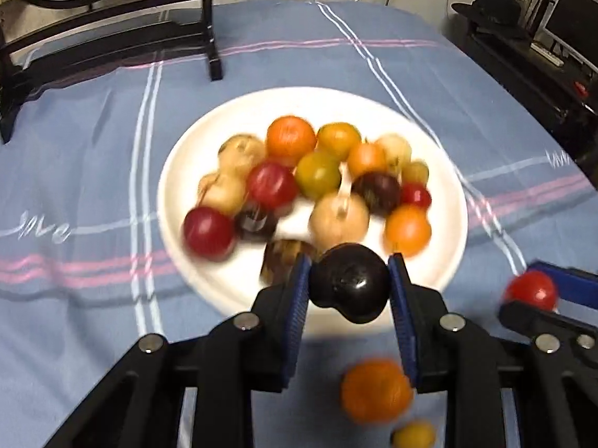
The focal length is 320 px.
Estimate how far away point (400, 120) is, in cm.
33.0
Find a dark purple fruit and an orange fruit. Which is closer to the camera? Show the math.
Dark purple fruit: at (348, 287), depth ≈ 10.4 cm
Orange fruit: at (377, 391), depth ≈ 15.7 cm
Comparison: 10.4 < 15.7
Closer: dark purple fruit
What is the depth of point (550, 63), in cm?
90.3
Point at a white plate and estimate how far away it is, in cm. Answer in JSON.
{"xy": [202, 141], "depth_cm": 26.9}
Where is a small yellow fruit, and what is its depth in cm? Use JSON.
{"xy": [413, 438], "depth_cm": 14.5}
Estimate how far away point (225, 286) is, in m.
0.194
